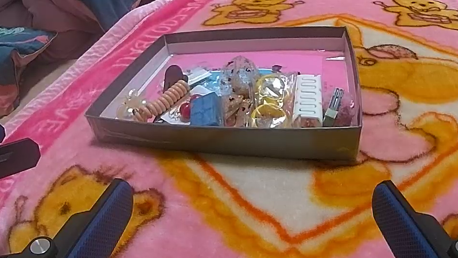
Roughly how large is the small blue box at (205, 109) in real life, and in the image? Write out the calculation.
Real size ~ 3.3 cm
Endpoints: (190, 109), (222, 109)
Apparent size = 222 - 190 = 32 px
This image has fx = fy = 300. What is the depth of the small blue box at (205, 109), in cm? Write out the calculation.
Depth = focal length * real size / apparent size = 300 * 3.3 / 32 = 30.9 cm
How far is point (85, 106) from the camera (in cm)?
40.3
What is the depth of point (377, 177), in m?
0.243
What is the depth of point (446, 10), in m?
0.534
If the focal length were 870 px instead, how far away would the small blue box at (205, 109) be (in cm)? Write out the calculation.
Depth = focal length * real size / apparent size = 870 * 3.3 / 32 = 89.7 cm
